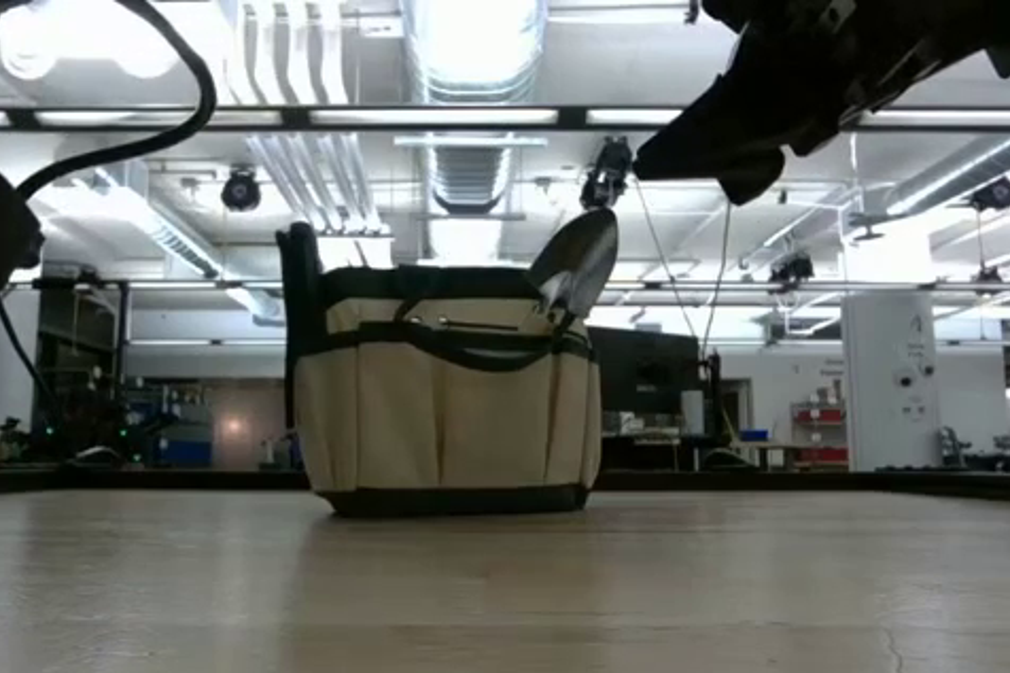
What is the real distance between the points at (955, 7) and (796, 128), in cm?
10.0
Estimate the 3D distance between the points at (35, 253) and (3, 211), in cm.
3.0
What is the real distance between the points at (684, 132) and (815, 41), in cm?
6.6
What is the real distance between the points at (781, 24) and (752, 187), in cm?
9.3
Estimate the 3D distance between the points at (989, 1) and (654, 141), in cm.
17.1
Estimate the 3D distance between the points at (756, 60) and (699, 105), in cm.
3.2
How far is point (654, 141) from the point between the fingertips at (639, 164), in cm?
1.5
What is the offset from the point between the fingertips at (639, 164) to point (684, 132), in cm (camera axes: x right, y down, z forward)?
1.8, -1.1, -1.6
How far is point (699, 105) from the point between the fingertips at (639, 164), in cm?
3.9
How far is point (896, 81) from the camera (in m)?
0.35
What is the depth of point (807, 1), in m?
0.34
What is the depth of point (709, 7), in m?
0.39
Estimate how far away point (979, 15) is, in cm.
33.9
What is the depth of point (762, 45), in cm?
32.8
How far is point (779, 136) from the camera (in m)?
0.34
